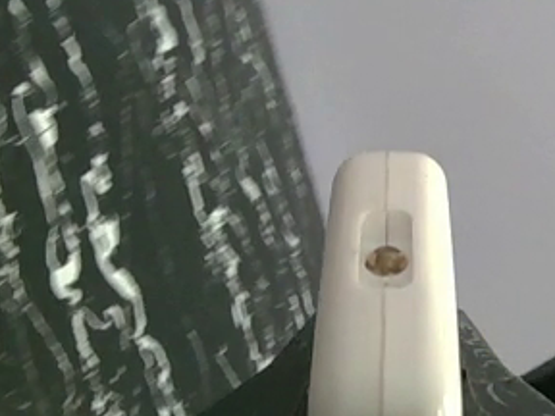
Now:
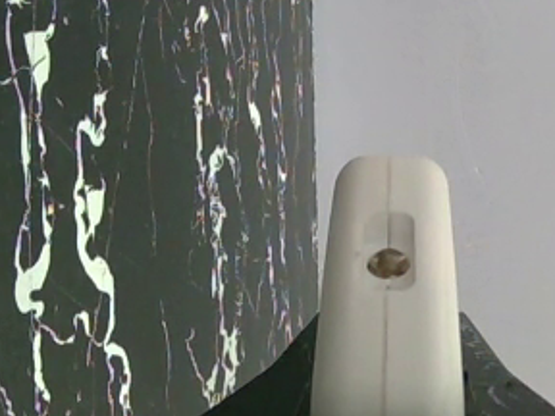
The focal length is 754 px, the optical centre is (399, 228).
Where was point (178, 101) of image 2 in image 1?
[169, 169]
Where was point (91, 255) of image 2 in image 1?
[116, 266]
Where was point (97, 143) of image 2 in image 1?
[100, 191]
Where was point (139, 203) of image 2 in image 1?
[147, 237]
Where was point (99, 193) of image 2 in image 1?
[114, 224]
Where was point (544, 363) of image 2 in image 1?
out of view
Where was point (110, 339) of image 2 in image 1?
[143, 334]
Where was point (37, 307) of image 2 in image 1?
[72, 295]
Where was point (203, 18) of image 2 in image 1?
[179, 113]
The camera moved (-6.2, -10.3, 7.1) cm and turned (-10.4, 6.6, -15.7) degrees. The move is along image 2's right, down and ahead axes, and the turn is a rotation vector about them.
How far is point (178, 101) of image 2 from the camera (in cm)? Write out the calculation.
In image 1: (169, 169)
Lens distortion: small
With the camera's turn undone = (169, 169) rotated by (10.4, -6.6, 15.7) degrees = (106, -55)
Disparity in y = -55 - 101 = -156 px
Pixels from centre = -55 - 228 = -283 px
Depth = (focal length * move down - pixels from centre * move ahead) / disparity = (754 * (-10.3) - (-283) * 7.1) / (-156) = (-7766.2 - (-2009.3)) / (-156) = -5756.9 / (-156) = 36.9 cm
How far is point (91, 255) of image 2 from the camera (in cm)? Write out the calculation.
In image 1: (116, 266)
Lens distortion: small
With the camera's turn undone = (116, 266) rotated by (10.4, -6.6, 15.7) degrees = (27, 32)
Disparity in y = 32 - 255 = -223 px
Pixels from centre = 32 - 228 = -196 px
Depth = (focal length * move down - pixels from centre * move ahead) / disparity = (754 * (-10.3) - (-196) * 7.1) / (-223) = (-7766.2 - (-1391.6)) / (-223) = -6374.6 / (-223) = 28.6 cm
